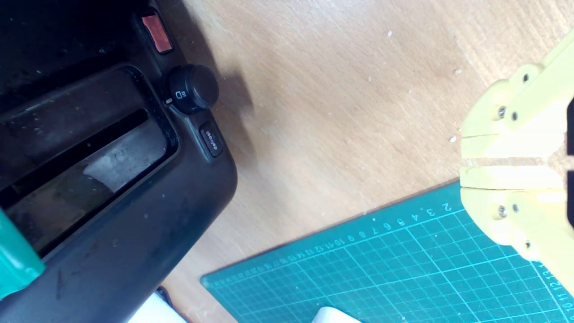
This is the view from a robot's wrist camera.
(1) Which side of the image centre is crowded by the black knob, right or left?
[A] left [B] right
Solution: [A]
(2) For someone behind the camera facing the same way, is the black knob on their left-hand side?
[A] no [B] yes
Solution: [B]
